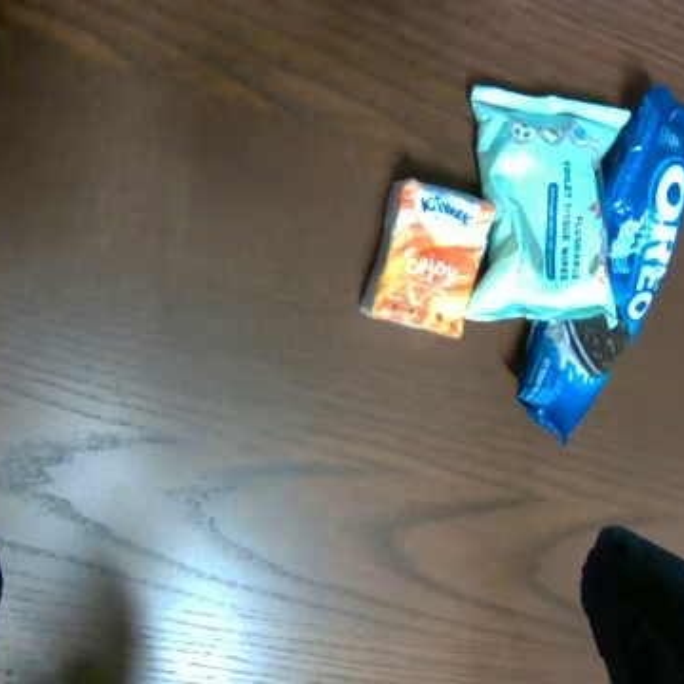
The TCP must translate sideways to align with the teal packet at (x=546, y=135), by 130 mm right.
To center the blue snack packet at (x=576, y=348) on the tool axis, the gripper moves 156 mm right and 77 mm down.
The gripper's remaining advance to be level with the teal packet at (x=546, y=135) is 254 mm.
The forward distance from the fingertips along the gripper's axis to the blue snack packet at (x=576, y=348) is 228 mm.
